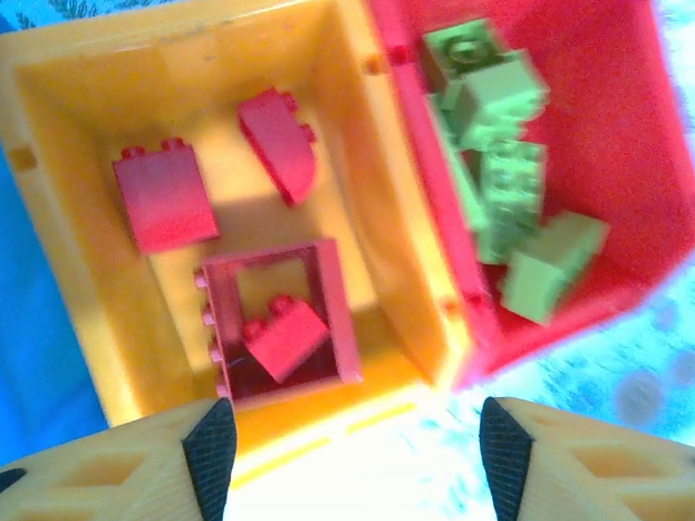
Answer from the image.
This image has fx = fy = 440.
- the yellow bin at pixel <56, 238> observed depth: 0.128m
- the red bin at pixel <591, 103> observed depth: 0.211m
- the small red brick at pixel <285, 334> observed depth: 0.185m
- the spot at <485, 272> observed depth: 0.233m
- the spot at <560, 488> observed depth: 0.060m
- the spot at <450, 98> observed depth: 0.204m
